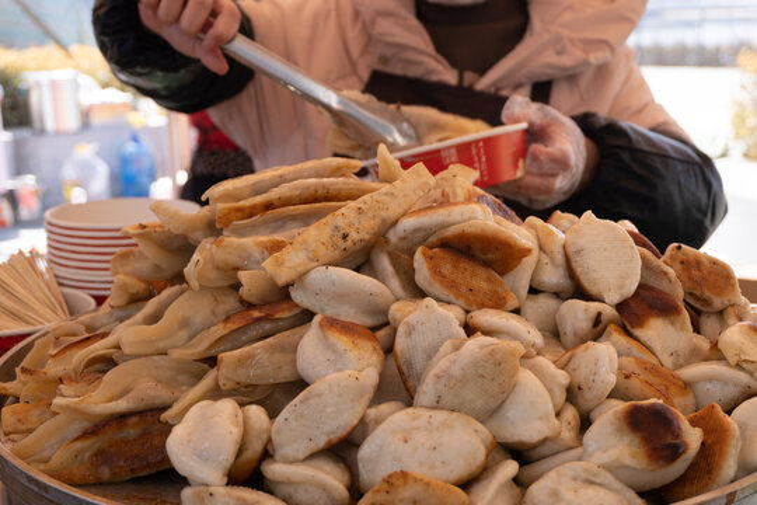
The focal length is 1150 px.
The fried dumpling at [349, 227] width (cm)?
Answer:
3.2 cm
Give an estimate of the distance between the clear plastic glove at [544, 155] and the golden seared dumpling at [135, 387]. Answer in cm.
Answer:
57.6 cm
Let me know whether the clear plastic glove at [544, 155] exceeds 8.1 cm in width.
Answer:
yes
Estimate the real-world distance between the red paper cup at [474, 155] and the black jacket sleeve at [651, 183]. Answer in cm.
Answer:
35.3 cm
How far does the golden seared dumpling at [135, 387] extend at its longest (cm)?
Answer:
10.2 cm
